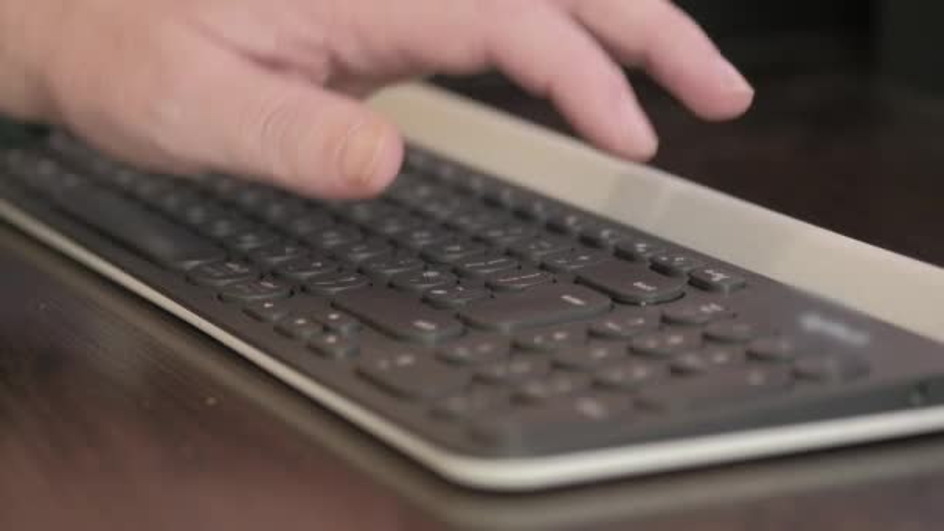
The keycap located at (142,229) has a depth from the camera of 33.3 inches.
